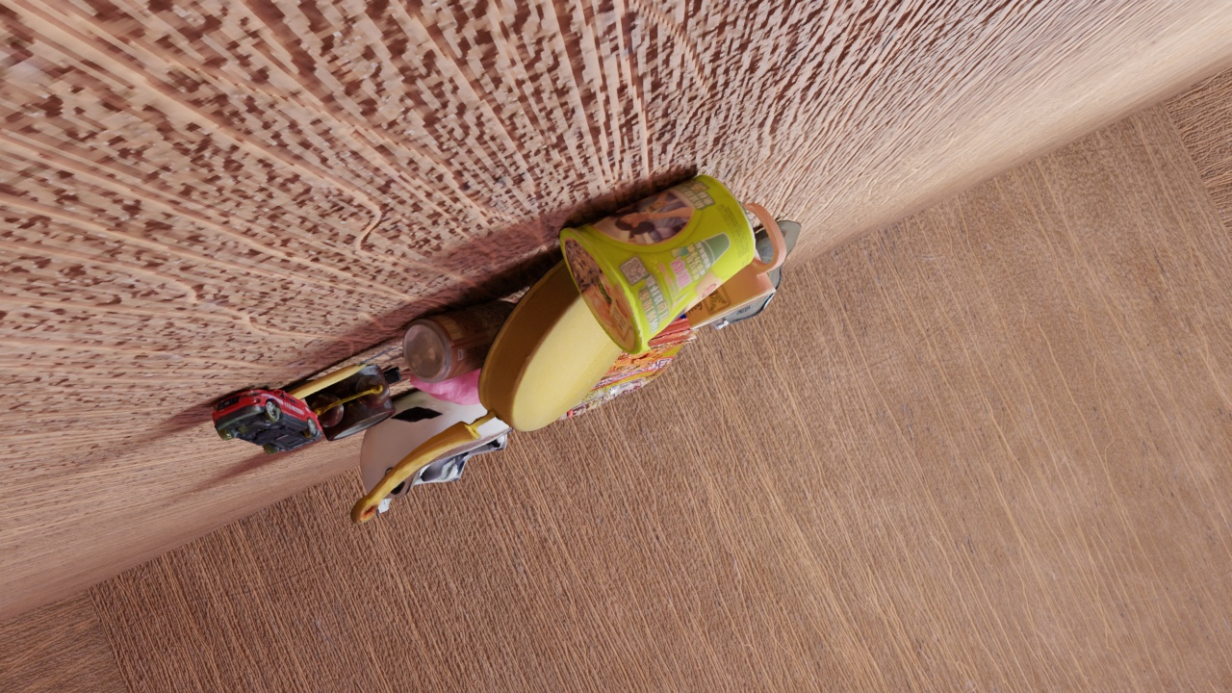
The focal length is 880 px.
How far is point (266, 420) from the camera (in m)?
0.757
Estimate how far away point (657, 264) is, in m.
0.626
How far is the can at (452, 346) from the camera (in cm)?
80.8
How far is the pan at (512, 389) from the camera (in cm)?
81.5
